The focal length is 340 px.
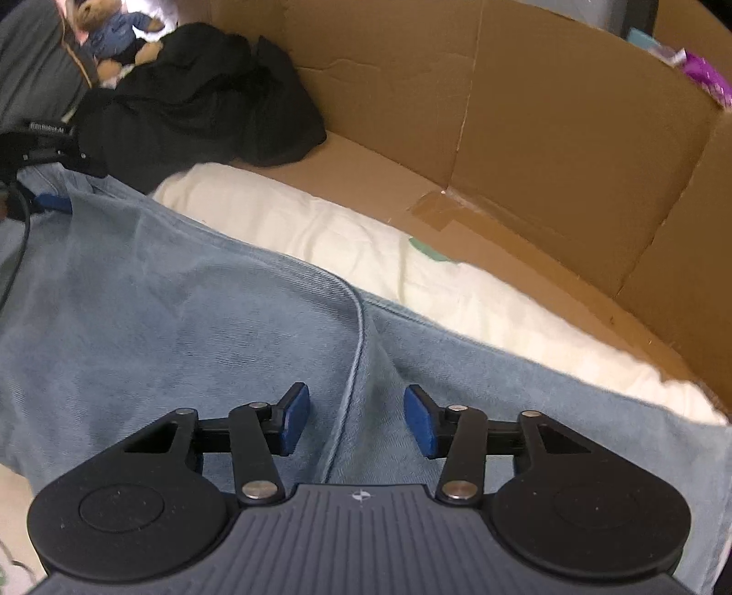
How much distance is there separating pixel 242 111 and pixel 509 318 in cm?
37.5

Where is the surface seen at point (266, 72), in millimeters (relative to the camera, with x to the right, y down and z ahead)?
(-128, -315, 367)

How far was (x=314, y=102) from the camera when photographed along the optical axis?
410 millimetres

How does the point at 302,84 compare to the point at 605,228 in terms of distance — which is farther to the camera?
the point at 302,84

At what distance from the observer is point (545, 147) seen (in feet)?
0.78

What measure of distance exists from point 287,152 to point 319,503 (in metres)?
0.40

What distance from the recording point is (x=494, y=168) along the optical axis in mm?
291

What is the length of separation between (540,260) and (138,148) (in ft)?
1.49

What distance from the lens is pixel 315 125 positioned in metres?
0.40

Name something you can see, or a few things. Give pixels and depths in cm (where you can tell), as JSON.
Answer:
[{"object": "cream-coloured cushion", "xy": [320, 228], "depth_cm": 27.2}, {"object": "brown cardboard enclosure", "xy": [549, 137], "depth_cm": 22.9}, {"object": "jeans", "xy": [182, 320]}, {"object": "brown soft-toy bear", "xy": [114, 32]}]

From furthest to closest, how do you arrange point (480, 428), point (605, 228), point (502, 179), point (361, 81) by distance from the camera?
point (361, 81), point (502, 179), point (605, 228), point (480, 428)

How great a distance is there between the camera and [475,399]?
158mm

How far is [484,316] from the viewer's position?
0.22 meters

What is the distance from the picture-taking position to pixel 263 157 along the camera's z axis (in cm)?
36.1

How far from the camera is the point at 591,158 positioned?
0.689 ft

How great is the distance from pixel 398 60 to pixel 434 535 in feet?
1.25

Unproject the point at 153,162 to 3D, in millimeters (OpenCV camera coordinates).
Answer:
(-232, -159, 303)

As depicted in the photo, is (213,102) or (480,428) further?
(213,102)
